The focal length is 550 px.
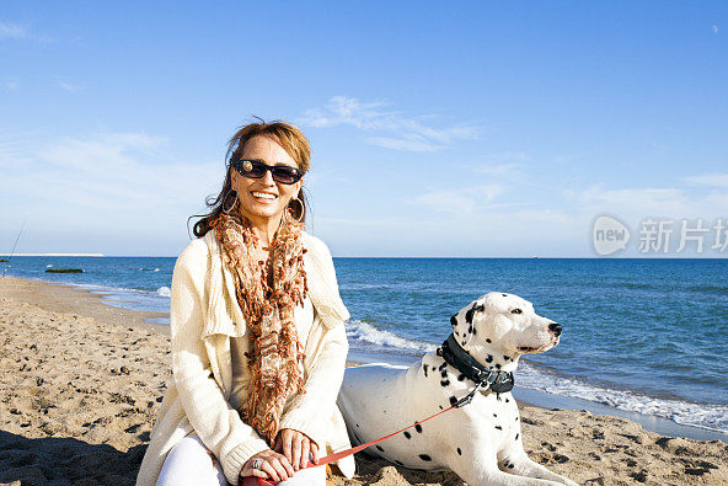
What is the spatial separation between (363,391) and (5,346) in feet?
21.6

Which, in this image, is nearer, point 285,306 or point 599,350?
point 285,306

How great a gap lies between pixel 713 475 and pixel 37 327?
10.8m

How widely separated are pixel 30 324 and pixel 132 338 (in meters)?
2.54

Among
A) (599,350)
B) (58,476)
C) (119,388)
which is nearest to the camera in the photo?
(58,476)

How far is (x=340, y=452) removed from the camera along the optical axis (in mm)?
3159

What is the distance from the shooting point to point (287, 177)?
9.83 ft

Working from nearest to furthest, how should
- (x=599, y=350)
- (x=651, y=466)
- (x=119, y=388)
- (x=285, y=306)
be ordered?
(x=285, y=306), (x=651, y=466), (x=119, y=388), (x=599, y=350)

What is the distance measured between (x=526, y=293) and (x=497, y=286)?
9770 mm

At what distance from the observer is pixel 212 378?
2.94 metres

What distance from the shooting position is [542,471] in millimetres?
3435

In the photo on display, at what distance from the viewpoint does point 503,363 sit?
3.30m

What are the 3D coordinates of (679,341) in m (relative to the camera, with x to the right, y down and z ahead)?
(7.22, 2.25, 12.57)

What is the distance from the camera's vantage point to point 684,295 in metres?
28.8

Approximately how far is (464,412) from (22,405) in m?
4.16

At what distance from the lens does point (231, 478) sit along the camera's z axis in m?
2.67

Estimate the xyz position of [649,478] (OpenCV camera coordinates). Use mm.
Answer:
(2078, 1707, 4009)

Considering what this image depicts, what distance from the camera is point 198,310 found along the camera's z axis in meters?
2.84

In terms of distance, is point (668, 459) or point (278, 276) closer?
point (278, 276)

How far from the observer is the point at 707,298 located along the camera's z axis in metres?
27.1

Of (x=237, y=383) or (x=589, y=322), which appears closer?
(x=237, y=383)

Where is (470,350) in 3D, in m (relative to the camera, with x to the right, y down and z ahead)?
(0.63, 0.64, 3.28)

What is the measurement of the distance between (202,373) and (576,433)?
3.87 meters
